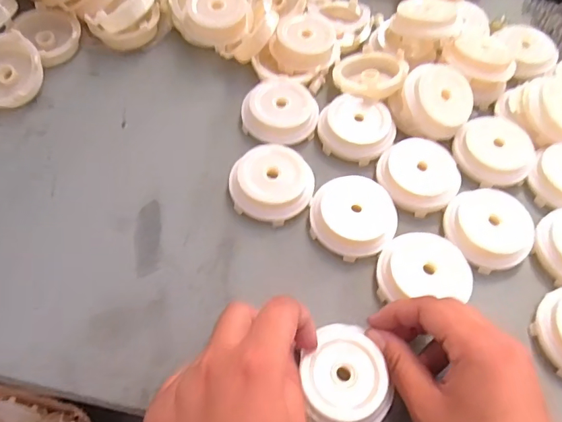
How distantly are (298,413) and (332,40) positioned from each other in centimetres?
29.2

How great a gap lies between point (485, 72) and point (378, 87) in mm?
93

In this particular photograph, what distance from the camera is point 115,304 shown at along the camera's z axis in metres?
0.29

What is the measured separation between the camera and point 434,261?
11.66 inches

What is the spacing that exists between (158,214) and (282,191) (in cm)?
8.6

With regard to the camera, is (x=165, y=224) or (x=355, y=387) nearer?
(x=355, y=387)

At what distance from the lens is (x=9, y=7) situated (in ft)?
1.25

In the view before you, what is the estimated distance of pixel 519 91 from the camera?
37.0 centimetres

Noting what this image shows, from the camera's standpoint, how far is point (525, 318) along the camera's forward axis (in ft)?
0.99

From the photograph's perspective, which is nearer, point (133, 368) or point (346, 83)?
point (133, 368)

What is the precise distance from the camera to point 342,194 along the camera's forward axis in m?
0.32

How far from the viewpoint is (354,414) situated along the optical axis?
0.25 metres

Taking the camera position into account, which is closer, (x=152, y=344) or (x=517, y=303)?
(x=152, y=344)

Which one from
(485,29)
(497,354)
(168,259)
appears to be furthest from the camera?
(485,29)

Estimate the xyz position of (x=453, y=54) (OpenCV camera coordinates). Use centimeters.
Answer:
(14.1, -12.8, 38.5)

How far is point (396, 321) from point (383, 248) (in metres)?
0.06

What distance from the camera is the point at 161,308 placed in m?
0.29

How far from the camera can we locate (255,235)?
0.32 metres

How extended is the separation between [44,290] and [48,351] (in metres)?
0.04

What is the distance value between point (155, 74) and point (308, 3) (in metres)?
0.15

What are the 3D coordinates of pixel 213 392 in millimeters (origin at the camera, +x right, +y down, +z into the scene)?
(-30, 80, 207)

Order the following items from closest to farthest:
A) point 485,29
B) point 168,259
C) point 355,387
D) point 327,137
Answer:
point 355,387 < point 168,259 < point 327,137 < point 485,29

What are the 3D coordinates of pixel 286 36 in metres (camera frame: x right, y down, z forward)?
(0.005, -0.141, 0.380)
